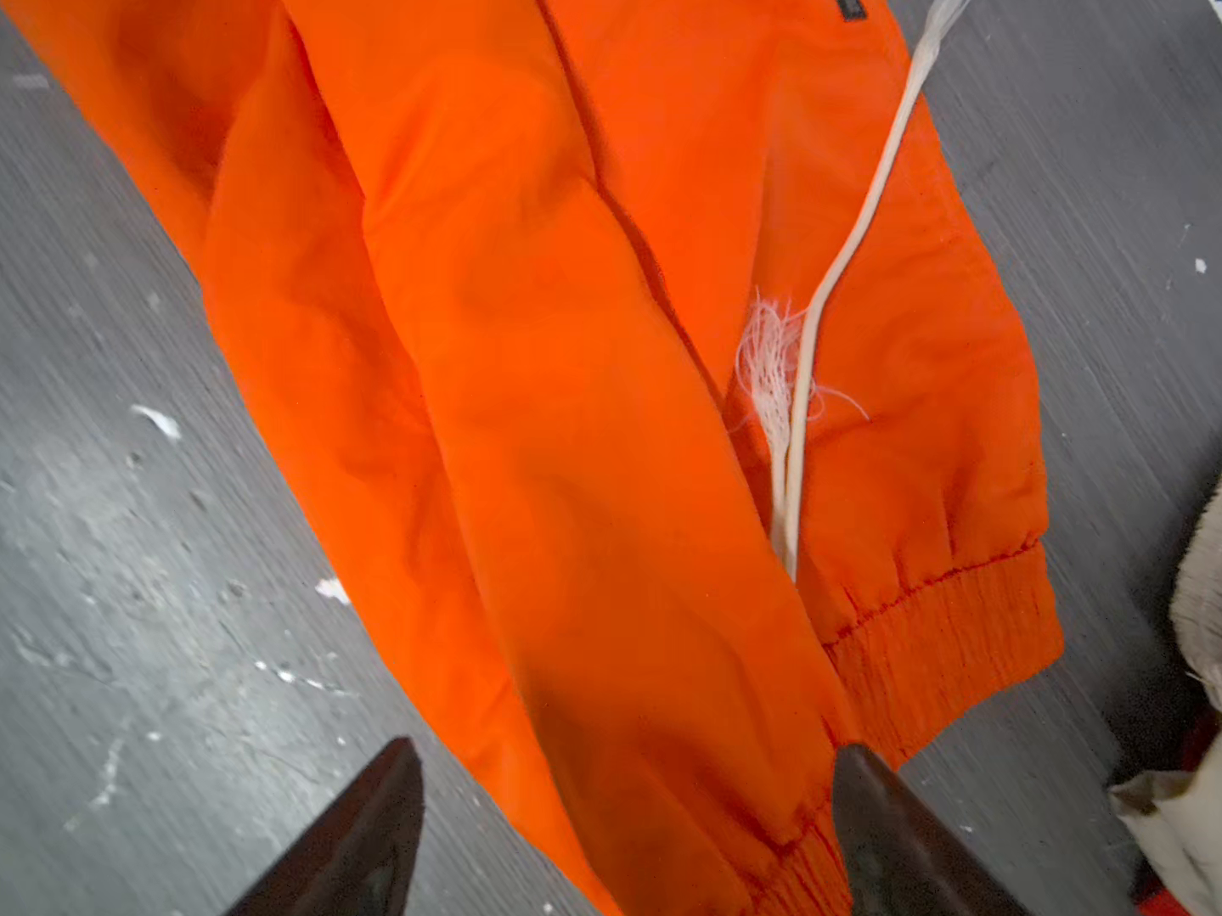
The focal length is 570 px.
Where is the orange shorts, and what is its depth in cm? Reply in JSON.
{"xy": [556, 373], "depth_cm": 17.9}
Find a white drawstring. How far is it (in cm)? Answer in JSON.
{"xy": [813, 325], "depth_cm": 21.8}
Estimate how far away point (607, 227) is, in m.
0.192
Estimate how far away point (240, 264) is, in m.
0.175
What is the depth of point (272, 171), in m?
0.182
